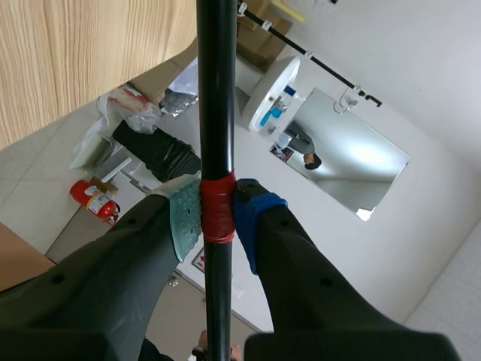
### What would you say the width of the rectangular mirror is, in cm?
59.5

